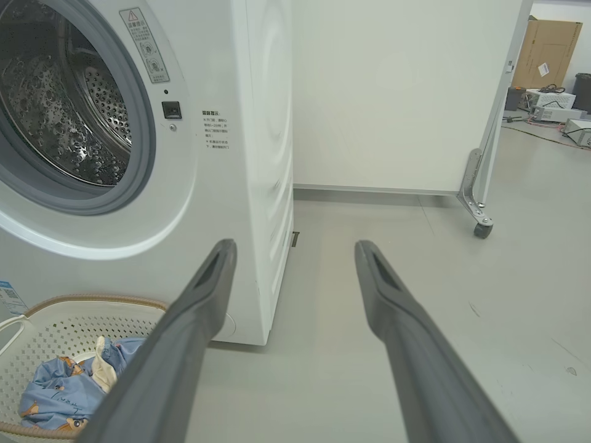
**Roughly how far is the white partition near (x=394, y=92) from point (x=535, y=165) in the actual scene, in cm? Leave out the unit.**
102.3

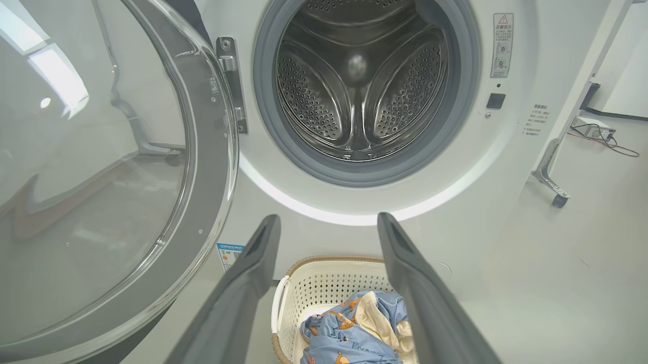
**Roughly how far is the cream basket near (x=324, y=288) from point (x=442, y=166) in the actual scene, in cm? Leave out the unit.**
31.9

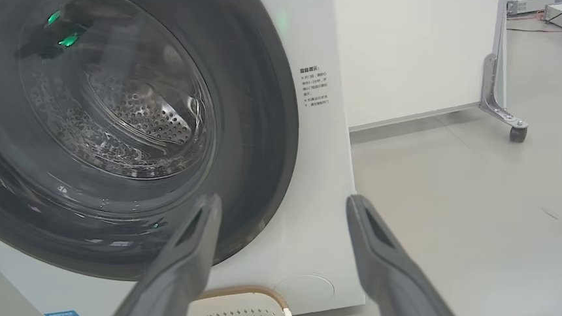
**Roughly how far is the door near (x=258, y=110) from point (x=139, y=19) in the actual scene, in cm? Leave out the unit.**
15.5

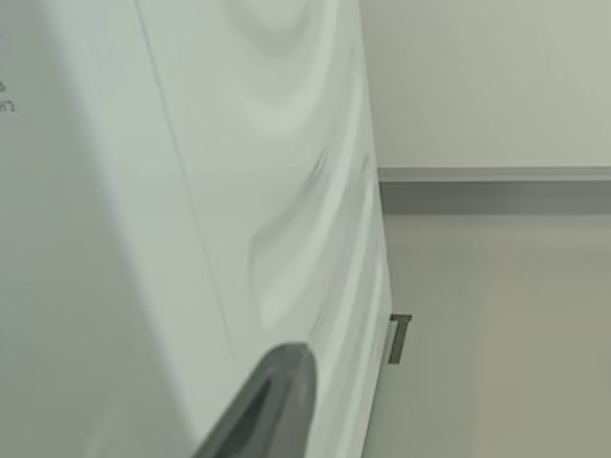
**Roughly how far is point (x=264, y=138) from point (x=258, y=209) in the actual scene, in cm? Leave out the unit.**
3.9

